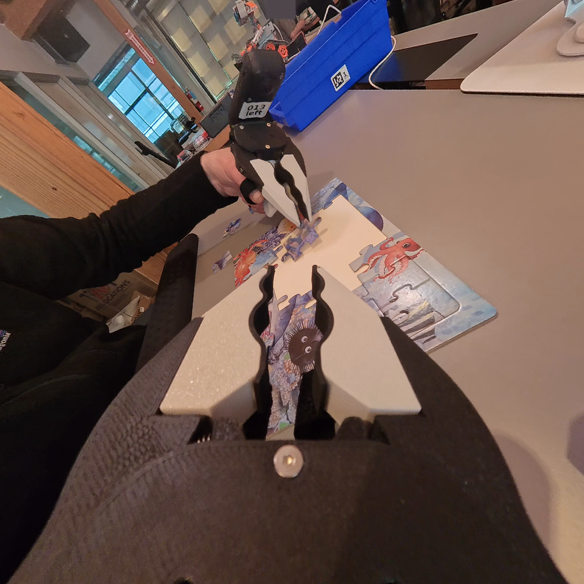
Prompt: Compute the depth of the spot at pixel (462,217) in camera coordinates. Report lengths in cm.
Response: 21.3

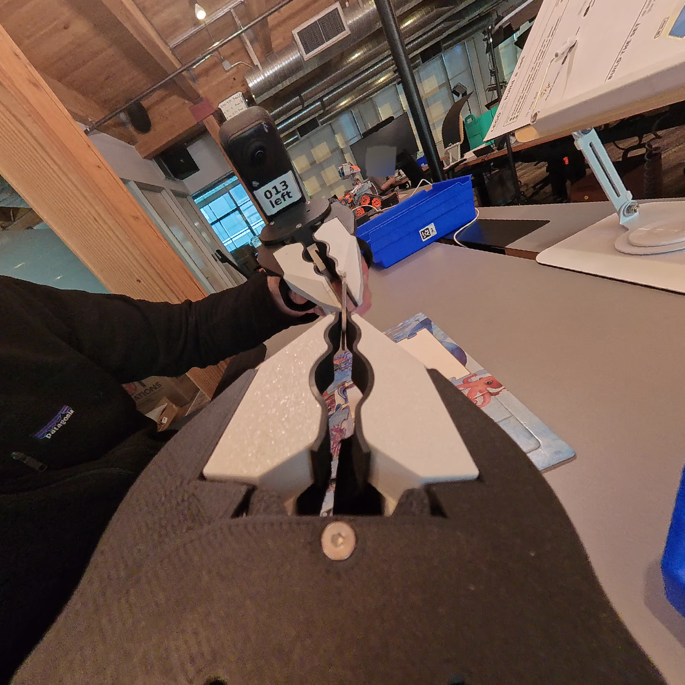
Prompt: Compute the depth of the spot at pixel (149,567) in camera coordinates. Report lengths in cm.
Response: 4.7

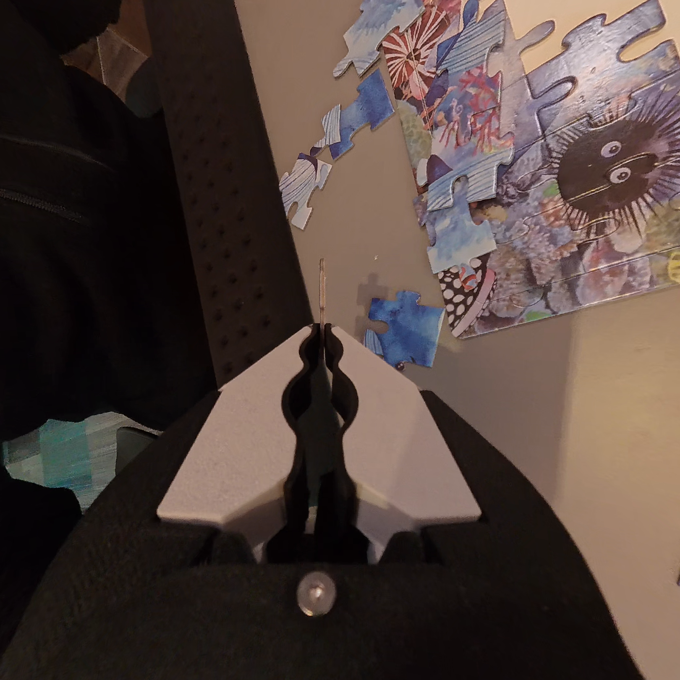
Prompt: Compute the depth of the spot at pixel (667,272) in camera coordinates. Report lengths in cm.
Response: 14.9

